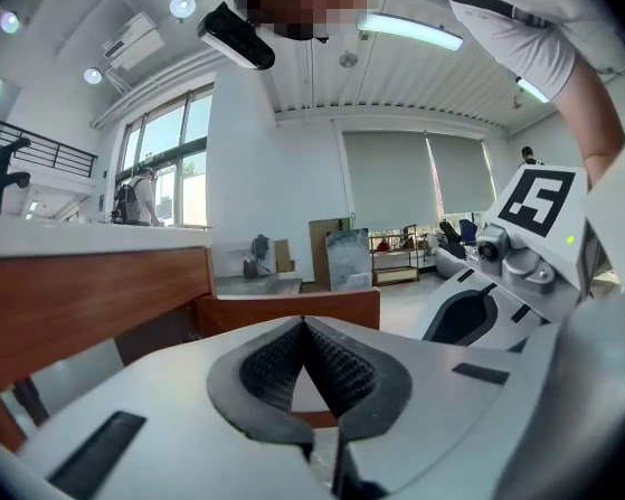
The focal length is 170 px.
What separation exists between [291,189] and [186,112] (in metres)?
3.765

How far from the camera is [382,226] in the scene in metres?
2.988

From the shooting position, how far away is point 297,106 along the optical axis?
244.5 cm

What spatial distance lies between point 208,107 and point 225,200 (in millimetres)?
2759

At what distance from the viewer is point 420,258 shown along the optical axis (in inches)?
111.60

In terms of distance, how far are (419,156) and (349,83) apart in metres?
2.018

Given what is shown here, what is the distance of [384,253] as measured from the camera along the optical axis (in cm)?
273.3

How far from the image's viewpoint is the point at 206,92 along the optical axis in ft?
9.295

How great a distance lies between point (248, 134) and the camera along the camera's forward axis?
2650 millimetres

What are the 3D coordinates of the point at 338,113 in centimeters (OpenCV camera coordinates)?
(50.7, -247.5, 251.4)

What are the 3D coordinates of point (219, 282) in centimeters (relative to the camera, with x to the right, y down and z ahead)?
(-132.6, 48.9, 223.0)

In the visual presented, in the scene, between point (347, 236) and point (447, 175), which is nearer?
point (347, 236)

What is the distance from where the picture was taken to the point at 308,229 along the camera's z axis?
2823 mm

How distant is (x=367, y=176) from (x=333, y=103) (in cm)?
151.2

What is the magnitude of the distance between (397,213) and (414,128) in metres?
1.913

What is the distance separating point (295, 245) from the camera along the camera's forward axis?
283.9 centimetres

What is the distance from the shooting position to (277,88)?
195.2cm

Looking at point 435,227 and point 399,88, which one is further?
point 435,227

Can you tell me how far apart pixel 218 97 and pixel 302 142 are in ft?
7.822

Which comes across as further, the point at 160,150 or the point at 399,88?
the point at 160,150

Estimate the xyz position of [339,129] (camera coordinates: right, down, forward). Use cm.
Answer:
(53.2, -224.5, 269.5)
